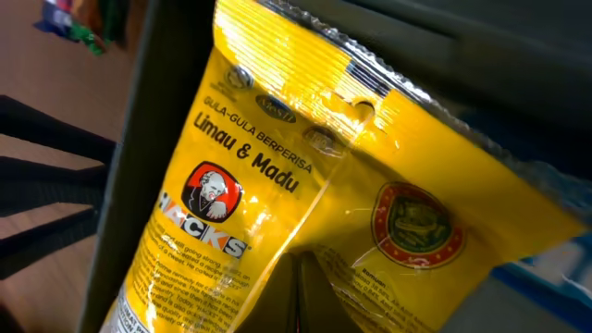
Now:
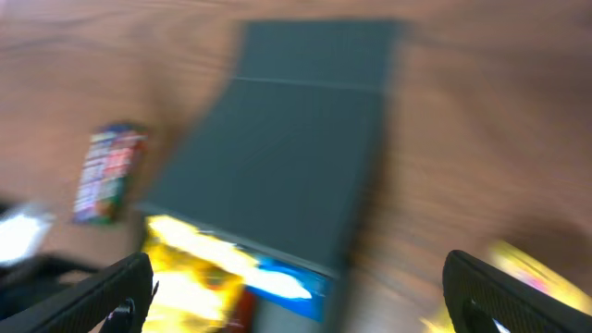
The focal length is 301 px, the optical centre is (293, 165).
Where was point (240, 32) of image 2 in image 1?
out of view
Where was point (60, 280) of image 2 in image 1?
out of view
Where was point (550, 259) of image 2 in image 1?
out of view
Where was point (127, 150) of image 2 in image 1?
out of view
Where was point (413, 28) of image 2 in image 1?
out of view
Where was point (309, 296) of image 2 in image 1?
out of view
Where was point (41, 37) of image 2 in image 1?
out of view
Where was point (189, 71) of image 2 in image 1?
out of view
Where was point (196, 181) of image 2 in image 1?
out of view
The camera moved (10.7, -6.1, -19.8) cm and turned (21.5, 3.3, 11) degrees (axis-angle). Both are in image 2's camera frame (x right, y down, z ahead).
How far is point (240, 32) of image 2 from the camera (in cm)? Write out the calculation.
Match in image 1: out of view, so can't triangulate
Depth ≈ 37.0 cm
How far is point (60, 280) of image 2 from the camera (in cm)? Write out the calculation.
Match in image 1: out of view, so can't triangulate
Depth ≈ 28.8 cm
